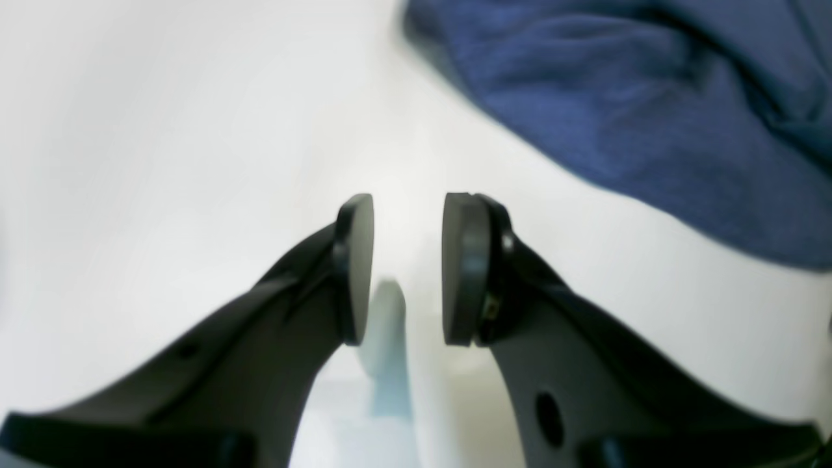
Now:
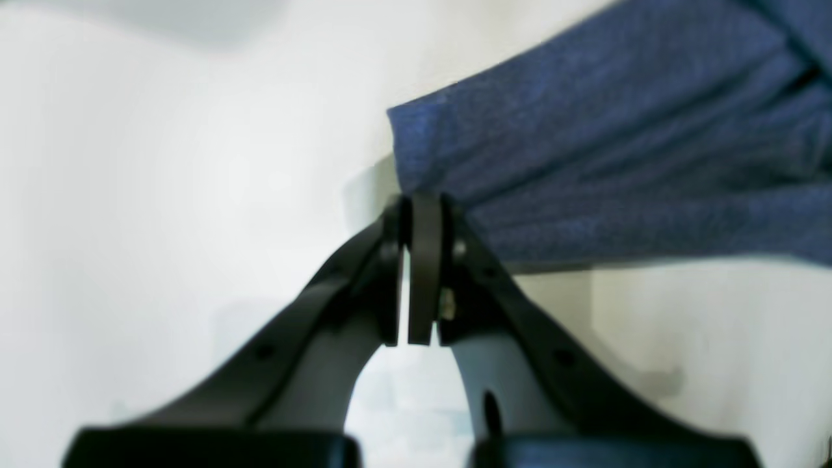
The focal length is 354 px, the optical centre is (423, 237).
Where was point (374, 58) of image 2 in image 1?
[140, 319]
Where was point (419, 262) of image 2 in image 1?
moved
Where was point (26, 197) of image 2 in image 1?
out of view
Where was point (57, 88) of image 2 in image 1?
out of view
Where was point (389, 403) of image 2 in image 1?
out of view
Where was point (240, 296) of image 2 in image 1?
out of view
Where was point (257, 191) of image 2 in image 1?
out of view
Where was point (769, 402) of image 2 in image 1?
out of view
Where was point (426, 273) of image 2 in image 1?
moved
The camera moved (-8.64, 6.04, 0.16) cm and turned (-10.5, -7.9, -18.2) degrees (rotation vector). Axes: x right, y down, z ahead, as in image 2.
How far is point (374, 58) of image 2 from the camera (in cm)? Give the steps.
In image 1: (140, 319)
Lens distortion: small
Without the rotation = (140, 319) rotated by (10.5, 7.9, 18.2) degrees = (212, 173)
Disparity in x = 212 - 374 = -162 px
Pixels from centre = 212 - 423 = -211 px
Depth = (focal length · move right - pixels from centre · move ahead) / disparity = (354 · (-8.64) - (-211) · 0.16) / (-162) = (-3058.56 - (-33.76)) / (-162) = -3024.8 / (-162) = 18.7 cm
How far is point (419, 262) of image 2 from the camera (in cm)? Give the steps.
In image 1: it moved, so can't triangulate
Estimated depth ≈ 9.5 cm
